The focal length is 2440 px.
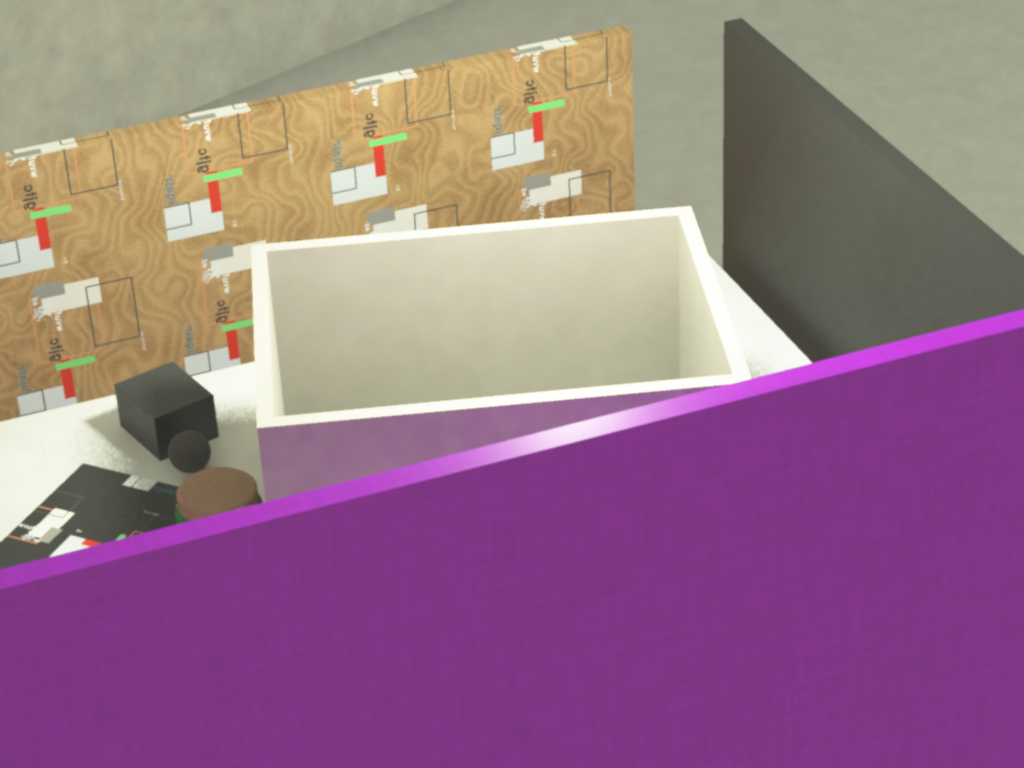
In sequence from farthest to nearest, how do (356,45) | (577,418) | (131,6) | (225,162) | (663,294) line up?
1. (356,45)
2. (131,6)
3. (225,162)
4. (663,294)
5. (577,418)

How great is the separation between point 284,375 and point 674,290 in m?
0.369

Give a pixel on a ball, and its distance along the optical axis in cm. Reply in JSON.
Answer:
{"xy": [189, 451], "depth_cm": 225.9}

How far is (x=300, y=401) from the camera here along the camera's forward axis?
227.5 centimetres

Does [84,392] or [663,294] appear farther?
[84,392]

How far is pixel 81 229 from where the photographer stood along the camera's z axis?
8.369 feet

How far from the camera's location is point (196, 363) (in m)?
2.684

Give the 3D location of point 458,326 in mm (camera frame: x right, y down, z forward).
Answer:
(-49, -53, 2249)

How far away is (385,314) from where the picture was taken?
223.4 centimetres

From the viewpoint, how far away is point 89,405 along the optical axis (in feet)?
7.845

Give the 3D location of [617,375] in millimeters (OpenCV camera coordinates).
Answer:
(99, -8, 2297)

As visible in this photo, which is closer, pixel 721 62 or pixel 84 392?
pixel 84 392

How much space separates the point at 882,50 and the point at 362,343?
300.7 cm

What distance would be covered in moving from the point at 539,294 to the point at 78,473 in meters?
0.455

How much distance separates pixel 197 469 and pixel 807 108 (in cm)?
67.1

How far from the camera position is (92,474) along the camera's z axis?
224.1 centimetres

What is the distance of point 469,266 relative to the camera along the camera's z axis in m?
2.217

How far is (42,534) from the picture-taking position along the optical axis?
2.165 metres
